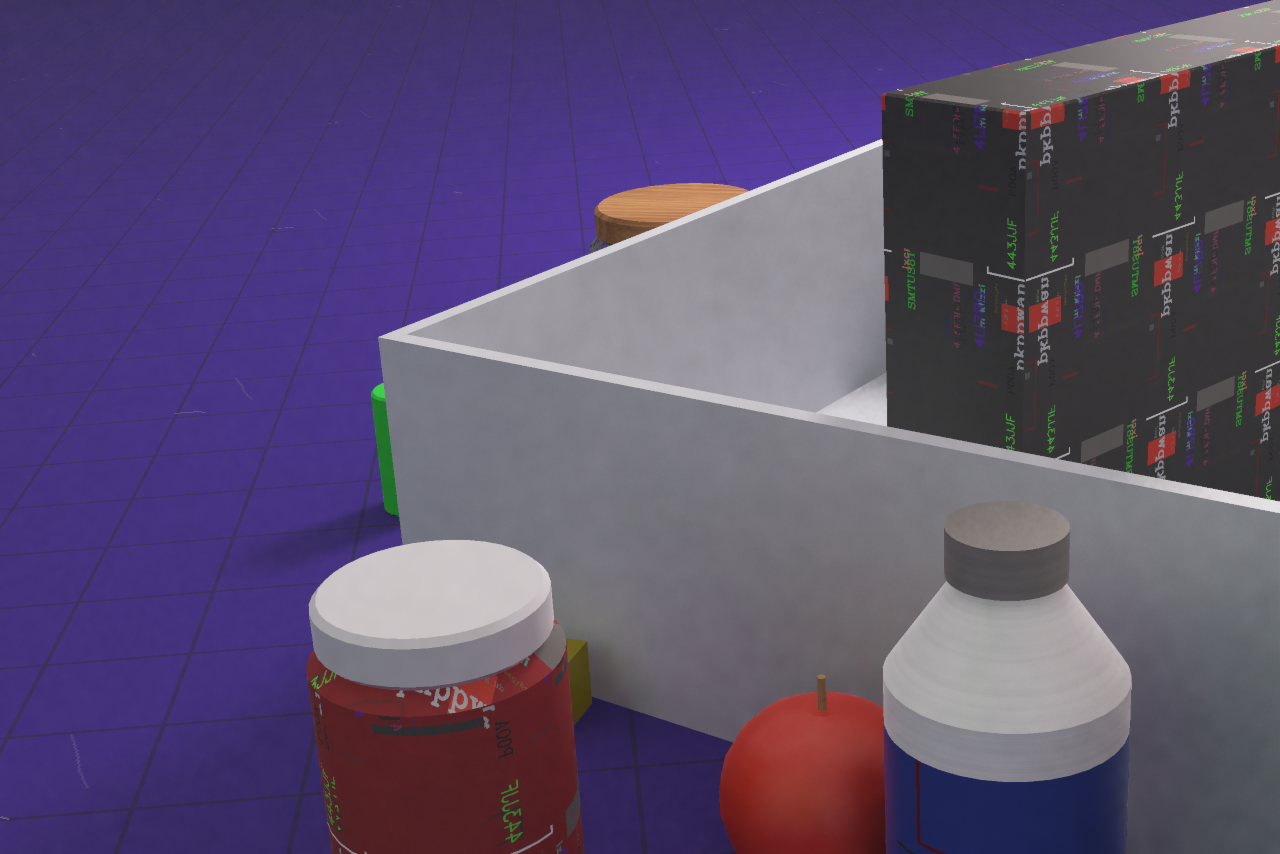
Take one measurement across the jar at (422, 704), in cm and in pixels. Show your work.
Real size ~ 7.0 cm
Endpoints: (312, 714), (570, 691)
Apparent size = sqrt((570 - 312)**2 + (714 - 691)**2) = 259 px
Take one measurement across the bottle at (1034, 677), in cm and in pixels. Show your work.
Real size ~ 6.0 cm
Endpoints: (883, 677), (1131, 677)
Apparent size = 1131 - 883 = 248 px
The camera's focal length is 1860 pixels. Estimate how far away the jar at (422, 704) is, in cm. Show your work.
Distance = focal length * real size / apparent size = 1860 * 7.0 / 259 = 50.3 cm
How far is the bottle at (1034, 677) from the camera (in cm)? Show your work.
Distance = focal length * real size / apparent size = 1860 * 6.0 / 248 = 45.0 cm
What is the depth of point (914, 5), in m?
2.139
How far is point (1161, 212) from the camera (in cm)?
58.6
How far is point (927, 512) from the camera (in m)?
0.540
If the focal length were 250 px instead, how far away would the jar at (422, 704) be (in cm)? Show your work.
Distance = focal length * real size / apparent size = 250 * 7.0 / 259 = 6.8 cm
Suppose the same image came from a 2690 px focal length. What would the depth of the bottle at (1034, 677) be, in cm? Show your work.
Distance = focal length * real size / apparent size = 2690 * 6.0 / 248 = 65.1 cm
